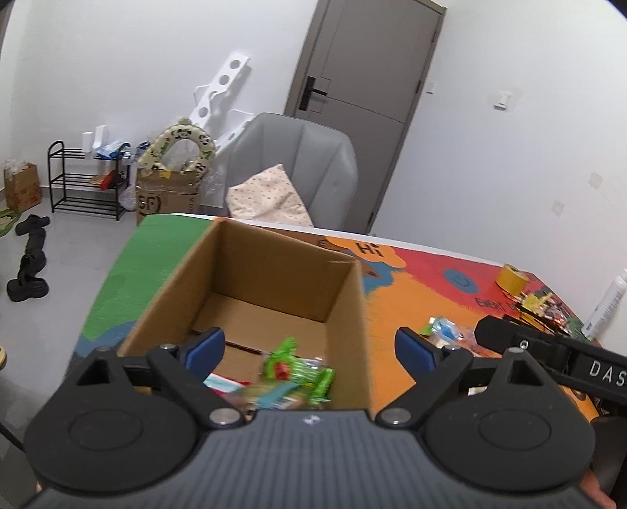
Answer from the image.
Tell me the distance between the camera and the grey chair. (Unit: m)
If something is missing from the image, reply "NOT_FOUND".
about 1.086 m

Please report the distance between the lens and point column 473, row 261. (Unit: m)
about 0.716 m

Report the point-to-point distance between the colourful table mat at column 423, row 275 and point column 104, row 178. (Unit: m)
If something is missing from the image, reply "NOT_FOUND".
about 1.932 m

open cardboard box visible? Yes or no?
yes

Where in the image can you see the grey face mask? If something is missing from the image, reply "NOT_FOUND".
NOT_FOUND

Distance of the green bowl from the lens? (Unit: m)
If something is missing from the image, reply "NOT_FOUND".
NOT_FOUND

